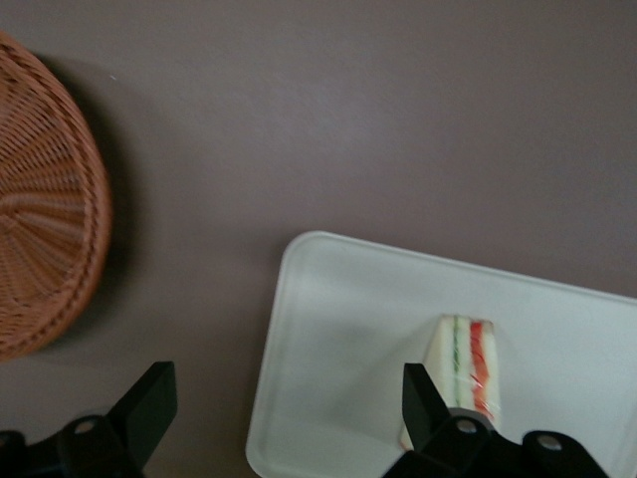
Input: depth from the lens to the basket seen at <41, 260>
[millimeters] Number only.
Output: 357
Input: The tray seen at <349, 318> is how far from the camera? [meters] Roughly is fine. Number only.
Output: 0.37
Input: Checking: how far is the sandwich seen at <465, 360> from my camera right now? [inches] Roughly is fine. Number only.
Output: 13
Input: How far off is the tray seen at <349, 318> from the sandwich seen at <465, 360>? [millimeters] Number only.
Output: 110
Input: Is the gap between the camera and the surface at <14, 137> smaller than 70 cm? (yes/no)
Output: yes
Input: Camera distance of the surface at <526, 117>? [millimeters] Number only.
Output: 331
